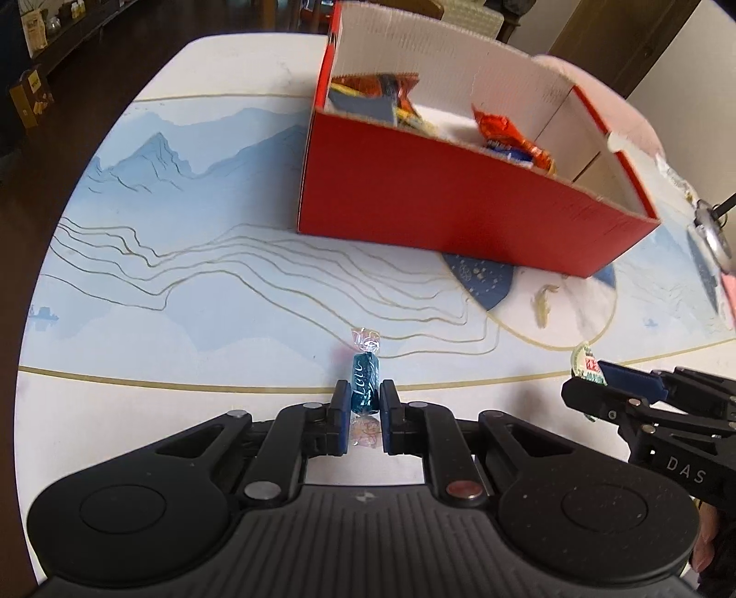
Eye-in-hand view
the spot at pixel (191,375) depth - 187 mm
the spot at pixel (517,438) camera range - 85 mm
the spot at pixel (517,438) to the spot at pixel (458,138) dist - 334 mm
